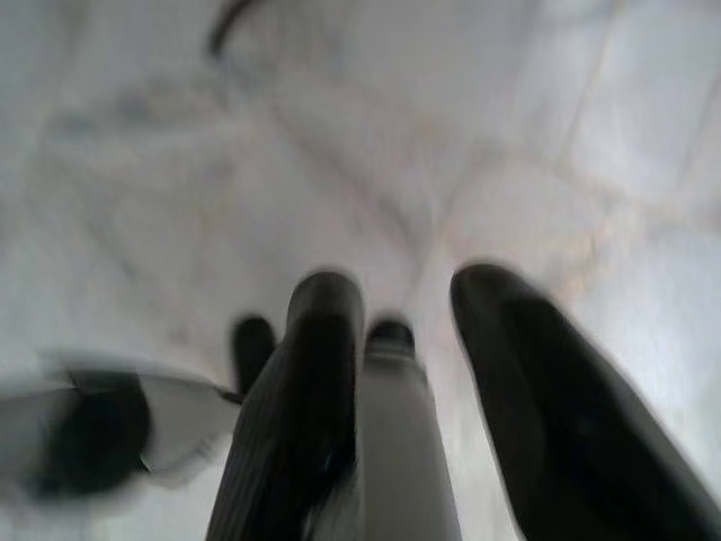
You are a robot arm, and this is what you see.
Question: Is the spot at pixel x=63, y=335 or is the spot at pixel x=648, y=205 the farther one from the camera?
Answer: the spot at pixel x=63, y=335

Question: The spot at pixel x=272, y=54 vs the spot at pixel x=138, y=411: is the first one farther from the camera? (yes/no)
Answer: yes

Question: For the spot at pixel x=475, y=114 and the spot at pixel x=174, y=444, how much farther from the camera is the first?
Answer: 22.6 cm

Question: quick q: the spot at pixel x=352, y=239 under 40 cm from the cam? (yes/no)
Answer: no

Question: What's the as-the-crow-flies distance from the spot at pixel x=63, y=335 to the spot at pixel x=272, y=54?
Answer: 53.3 cm

